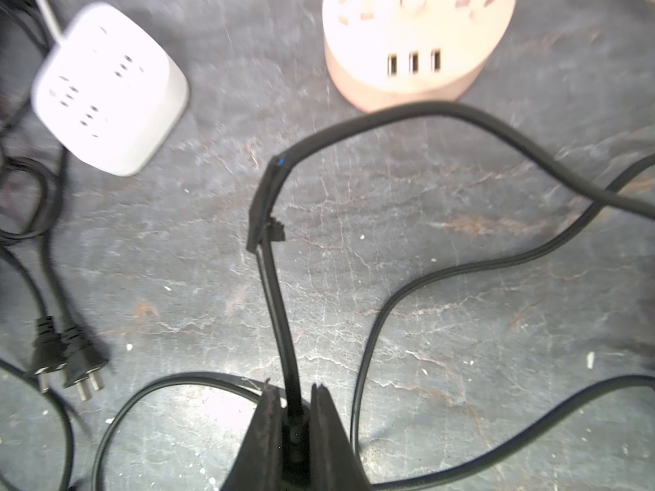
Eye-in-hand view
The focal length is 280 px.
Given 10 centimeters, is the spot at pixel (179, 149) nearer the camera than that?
no
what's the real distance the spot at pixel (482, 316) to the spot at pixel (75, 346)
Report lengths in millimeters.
286 millimeters
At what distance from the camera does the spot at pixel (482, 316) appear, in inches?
7.2 inches
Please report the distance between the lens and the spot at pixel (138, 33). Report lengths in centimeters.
18.1 centimeters
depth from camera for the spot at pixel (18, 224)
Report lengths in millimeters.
209 millimeters
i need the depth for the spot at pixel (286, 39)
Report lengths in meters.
0.205 meters
